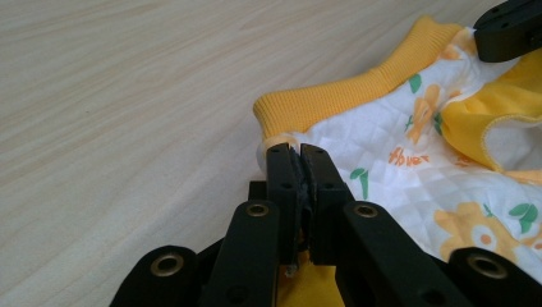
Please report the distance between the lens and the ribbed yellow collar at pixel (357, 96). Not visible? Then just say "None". The depth is 11.3 centimetres.
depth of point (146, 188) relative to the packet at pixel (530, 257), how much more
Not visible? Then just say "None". None
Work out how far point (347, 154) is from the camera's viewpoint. Looks like 10.7 centimetres.
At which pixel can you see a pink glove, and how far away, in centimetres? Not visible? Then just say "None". None
